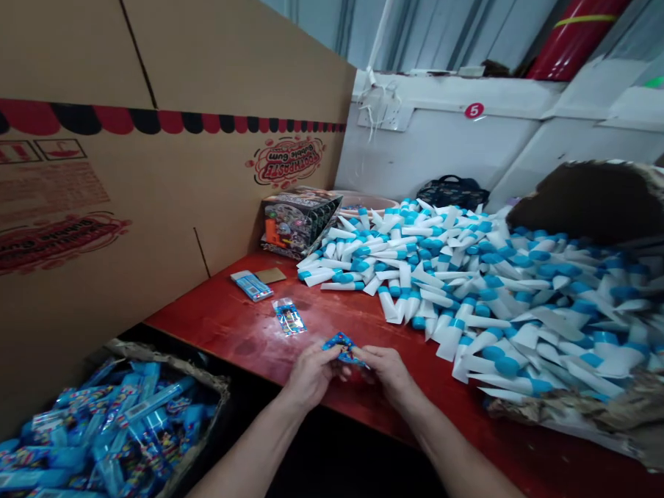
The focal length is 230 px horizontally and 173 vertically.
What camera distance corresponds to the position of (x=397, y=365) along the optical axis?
0.323 metres

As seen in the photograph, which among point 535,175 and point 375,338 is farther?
point 535,175

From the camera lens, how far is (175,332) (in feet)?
1.362

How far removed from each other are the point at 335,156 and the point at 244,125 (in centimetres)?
54.4

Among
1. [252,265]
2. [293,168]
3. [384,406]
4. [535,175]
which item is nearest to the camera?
[384,406]

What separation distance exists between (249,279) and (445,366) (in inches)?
18.51

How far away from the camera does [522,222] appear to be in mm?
634

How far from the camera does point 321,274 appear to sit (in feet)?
1.973

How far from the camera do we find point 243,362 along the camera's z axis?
0.384 m

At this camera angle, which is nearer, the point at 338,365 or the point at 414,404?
the point at 414,404

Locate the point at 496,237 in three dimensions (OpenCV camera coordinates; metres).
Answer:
(0.432, -0.039, 0.626)

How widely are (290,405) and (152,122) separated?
50.9cm

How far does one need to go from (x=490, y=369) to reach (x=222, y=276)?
58.5 centimetres

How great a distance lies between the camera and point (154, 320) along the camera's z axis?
0.434 m

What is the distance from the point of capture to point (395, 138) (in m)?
0.877

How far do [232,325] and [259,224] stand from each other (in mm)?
351

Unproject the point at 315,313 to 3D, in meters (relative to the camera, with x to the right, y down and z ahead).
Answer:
(-0.037, 0.188, 0.500)

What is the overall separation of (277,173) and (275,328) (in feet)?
1.642

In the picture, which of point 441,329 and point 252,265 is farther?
point 252,265

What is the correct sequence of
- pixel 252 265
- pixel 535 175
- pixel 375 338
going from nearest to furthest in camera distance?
pixel 375 338
pixel 252 265
pixel 535 175

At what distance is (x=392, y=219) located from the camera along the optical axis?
699 millimetres

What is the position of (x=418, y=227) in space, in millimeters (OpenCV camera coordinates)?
(255, -84, 700)

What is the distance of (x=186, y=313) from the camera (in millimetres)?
456
